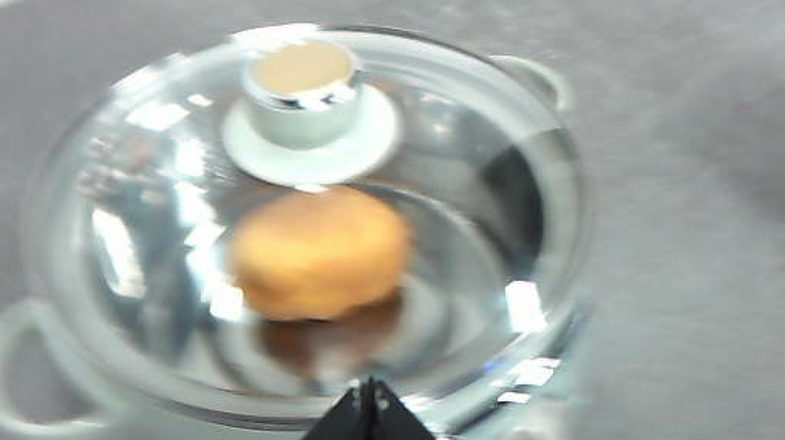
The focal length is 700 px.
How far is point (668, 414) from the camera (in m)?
0.376
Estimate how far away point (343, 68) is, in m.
0.263
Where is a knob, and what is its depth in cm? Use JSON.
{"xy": [306, 94], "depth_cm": 25.5}
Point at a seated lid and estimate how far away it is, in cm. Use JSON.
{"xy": [312, 216], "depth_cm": 33.3}
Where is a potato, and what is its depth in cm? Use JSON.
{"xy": [322, 252], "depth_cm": 32.5}
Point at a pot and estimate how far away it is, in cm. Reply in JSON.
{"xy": [158, 425], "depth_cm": 25.5}
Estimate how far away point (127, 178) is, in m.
0.340
